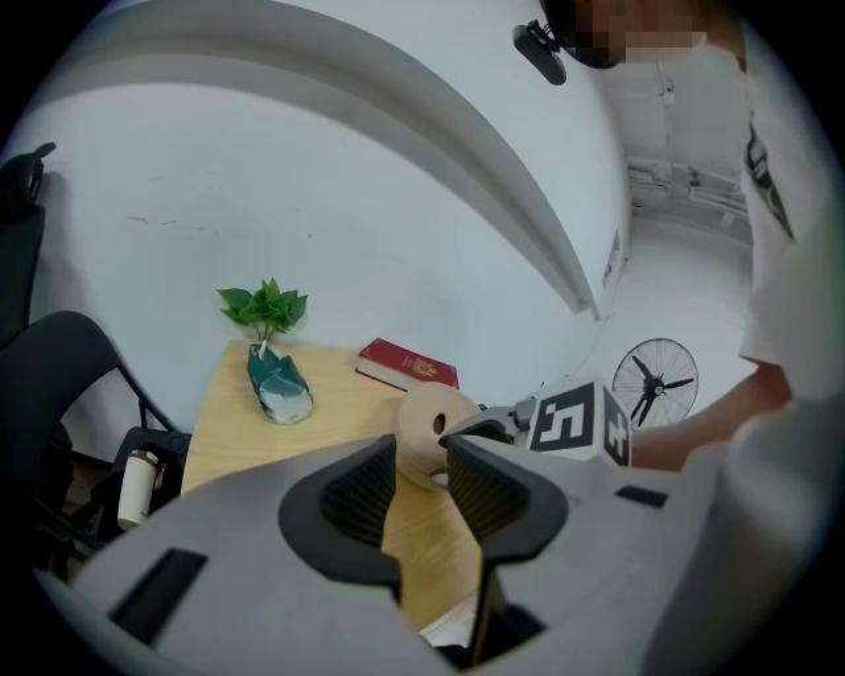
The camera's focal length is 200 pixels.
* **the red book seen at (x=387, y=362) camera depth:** 514 millimetres.
